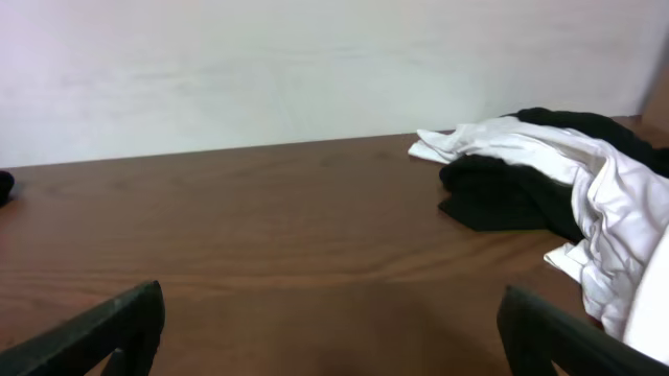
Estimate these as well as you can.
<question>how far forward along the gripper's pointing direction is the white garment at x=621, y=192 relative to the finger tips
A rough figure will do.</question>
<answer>About 8 inches</answer>
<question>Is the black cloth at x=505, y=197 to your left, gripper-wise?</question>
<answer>No</answer>
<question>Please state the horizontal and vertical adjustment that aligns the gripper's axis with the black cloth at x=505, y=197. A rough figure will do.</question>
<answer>Right by 8 inches, down by 4 inches</answer>
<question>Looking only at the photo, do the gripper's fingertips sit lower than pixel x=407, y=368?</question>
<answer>No</answer>
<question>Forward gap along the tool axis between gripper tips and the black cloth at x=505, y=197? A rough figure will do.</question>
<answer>About 11 inches</answer>
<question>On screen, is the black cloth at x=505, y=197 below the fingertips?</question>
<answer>No</answer>
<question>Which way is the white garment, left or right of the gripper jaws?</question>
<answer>Right</answer>
